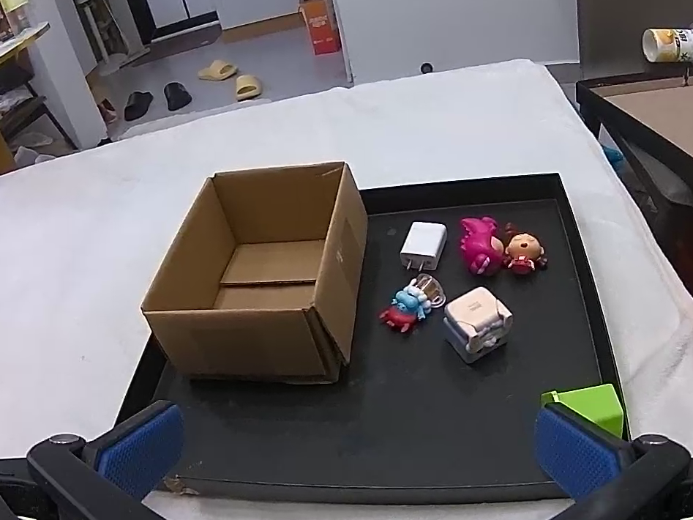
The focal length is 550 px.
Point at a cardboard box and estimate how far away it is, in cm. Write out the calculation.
Pixel: (255, 288)
Edges: (162, 263), (359, 274)
Apparent size = √((359 - 162)² + (274 - 263)²) = 197 px
True size ≈ 18.1 cm
Depth = focal length × true size / apparent size = 550 × 18.1 / 197 = 50.5 cm
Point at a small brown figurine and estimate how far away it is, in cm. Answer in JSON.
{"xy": [523, 251], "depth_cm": 50.6}
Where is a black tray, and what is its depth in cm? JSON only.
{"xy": [413, 426], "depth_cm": 42.6}
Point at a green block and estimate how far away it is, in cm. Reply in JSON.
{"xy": [596, 403], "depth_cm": 35.6}
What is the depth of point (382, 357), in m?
0.485
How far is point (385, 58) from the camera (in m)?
1.870
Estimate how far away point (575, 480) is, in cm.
10.3
